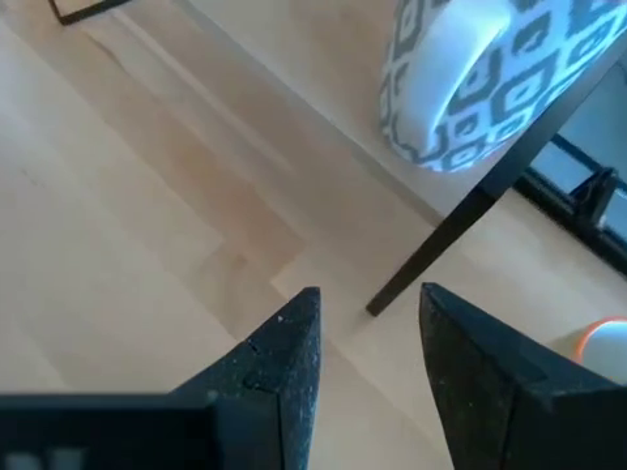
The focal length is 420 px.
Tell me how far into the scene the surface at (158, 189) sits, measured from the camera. ~13.8 in.
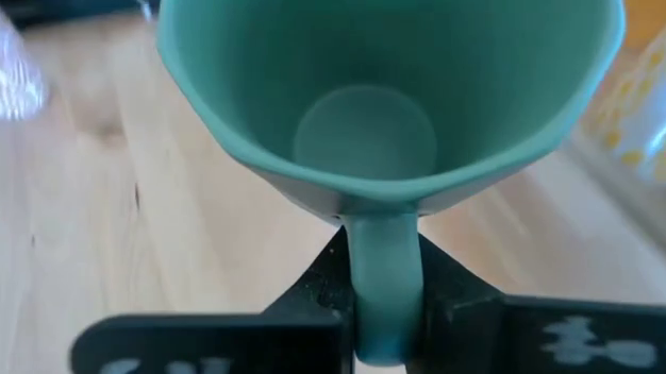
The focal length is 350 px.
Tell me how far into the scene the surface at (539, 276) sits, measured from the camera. ~12.6 in.
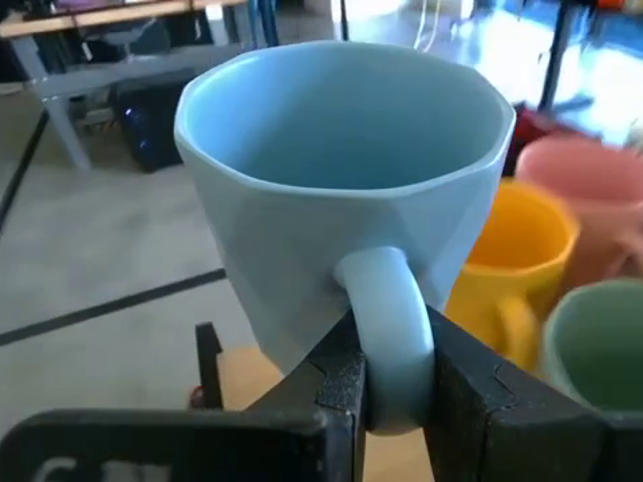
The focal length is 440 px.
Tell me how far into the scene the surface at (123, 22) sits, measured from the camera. ~95.8 in.
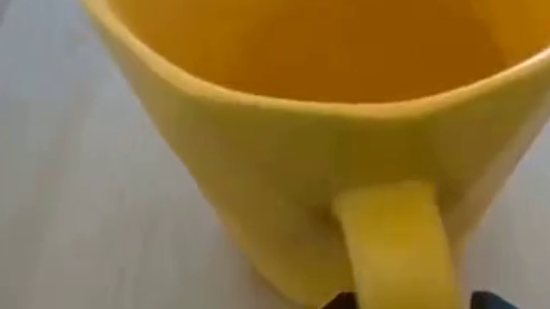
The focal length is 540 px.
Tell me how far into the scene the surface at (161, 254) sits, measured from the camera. ~6.8 in.
